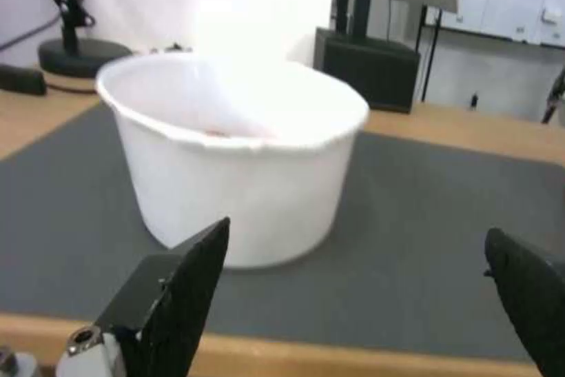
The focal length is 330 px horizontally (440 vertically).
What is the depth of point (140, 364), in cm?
7.7
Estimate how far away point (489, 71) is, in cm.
302.5
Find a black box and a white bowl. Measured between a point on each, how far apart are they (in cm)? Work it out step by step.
Black box: pixel (379, 67), depth ≈ 67.0 cm
White bowl: pixel (272, 176), depth ≈ 23.8 cm
Offset in the image plane ≈ 26.6 cm
Depth offset = 67.0 - 23.8 = 43.2 cm
Total distance = √(offset in the image plane² + depth offset²) = √(26.6² + 43.2²) = 50.7 cm
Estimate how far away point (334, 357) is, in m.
0.244
